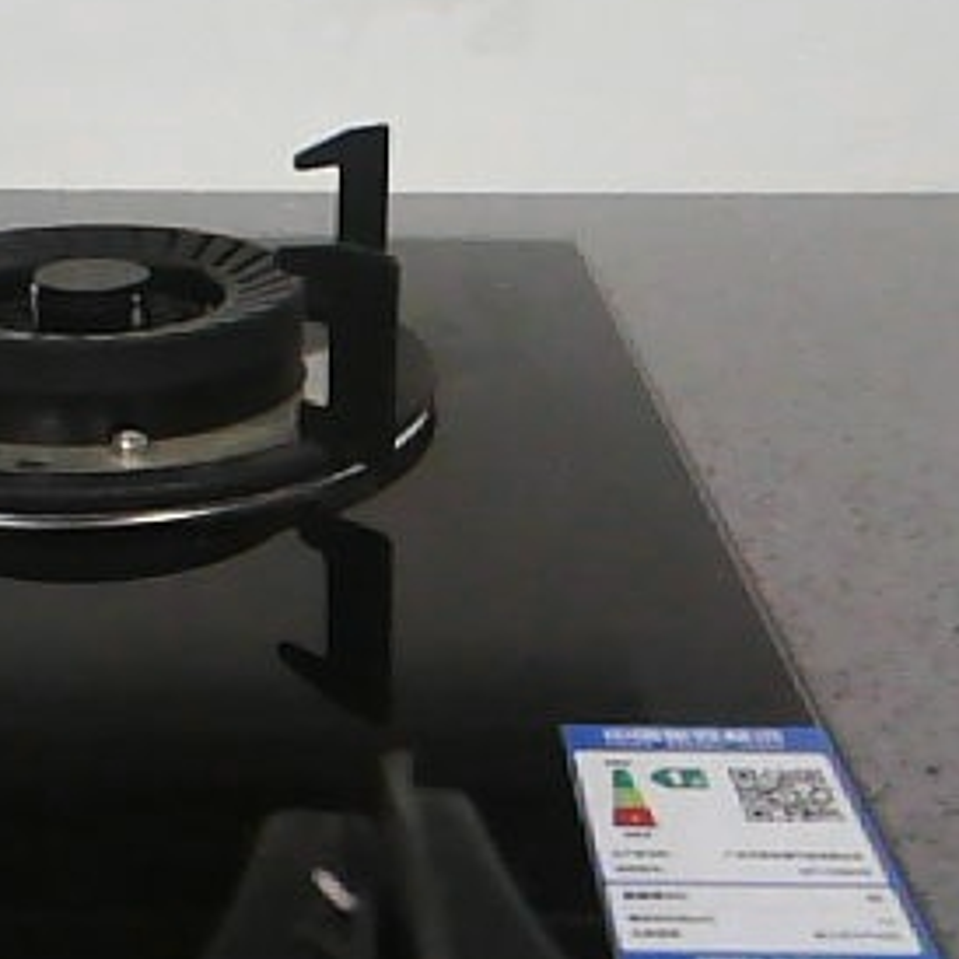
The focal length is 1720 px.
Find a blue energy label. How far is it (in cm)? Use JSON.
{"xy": [754, 848], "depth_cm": 26.6}
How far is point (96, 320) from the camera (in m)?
0.430
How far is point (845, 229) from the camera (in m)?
0.670
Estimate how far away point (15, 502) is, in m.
0.374
